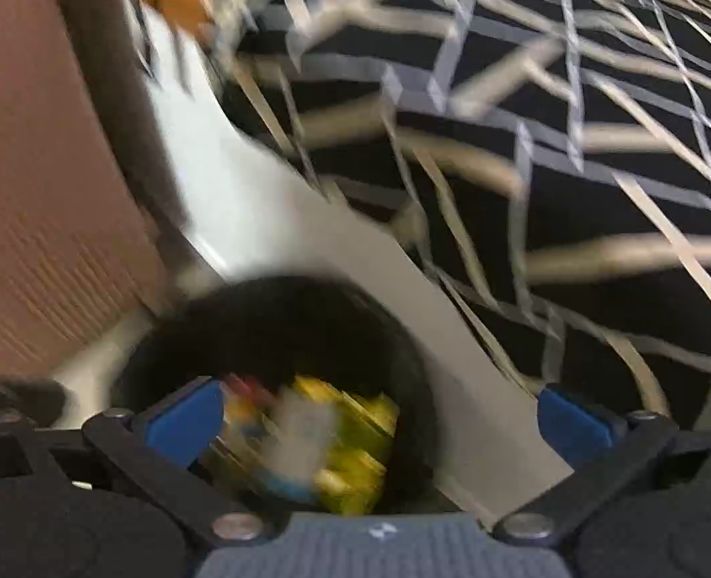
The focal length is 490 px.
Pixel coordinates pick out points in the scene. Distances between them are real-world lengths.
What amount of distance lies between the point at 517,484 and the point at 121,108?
715 millimetres

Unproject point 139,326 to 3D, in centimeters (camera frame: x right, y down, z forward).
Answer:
(-39.0, 7.0, 83.9)

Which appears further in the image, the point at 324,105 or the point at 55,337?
the point at 55,337

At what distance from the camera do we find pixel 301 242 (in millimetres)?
498

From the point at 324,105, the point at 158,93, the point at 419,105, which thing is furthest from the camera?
the point at 158,93

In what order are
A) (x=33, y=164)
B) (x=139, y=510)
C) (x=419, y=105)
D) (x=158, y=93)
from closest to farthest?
(x=139, y=510)
(x=419, y=105)
(x=33, y=164)
(x=158, y=93)

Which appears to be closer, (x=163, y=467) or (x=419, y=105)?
(x=163, y=467)

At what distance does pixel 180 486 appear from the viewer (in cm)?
6.6

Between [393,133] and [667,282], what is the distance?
0.455 ft

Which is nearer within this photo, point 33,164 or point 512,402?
point 512,402

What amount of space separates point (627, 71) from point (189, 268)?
810 millimetres

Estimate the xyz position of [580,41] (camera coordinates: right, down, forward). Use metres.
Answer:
(0.133, -0.148, 0.250)

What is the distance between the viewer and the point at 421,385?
0.42 meters

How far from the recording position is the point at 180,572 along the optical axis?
4.7 centimetres

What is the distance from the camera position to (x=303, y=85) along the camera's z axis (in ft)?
0.80

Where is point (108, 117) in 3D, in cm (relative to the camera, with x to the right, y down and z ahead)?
(-38.6, -25.8, 67.3)

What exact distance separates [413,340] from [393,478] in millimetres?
130

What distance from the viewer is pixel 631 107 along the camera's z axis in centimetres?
22.3

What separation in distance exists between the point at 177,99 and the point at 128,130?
230 millimetres

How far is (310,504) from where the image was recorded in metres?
0.47

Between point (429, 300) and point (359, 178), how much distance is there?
148mm

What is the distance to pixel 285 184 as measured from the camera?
444 millimetres

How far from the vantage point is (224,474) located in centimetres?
48.6
